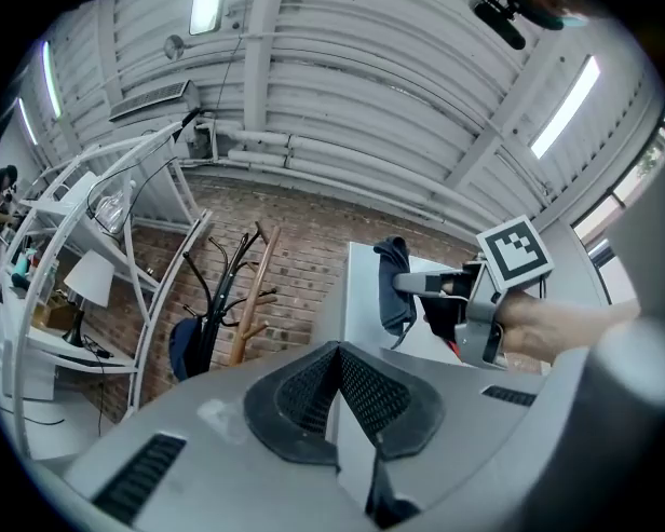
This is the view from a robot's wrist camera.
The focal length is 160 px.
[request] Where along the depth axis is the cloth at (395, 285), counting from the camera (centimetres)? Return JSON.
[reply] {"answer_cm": 22.4}
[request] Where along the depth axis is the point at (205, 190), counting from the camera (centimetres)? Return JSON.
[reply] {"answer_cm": 109.8}
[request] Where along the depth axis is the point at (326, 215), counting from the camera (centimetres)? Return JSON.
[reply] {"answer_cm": 124.8}
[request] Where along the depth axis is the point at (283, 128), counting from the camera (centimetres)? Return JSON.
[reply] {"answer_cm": 116.5}
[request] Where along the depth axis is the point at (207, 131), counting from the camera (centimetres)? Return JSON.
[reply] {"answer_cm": 86.4}
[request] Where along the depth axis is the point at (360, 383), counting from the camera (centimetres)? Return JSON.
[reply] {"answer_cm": 7.6}
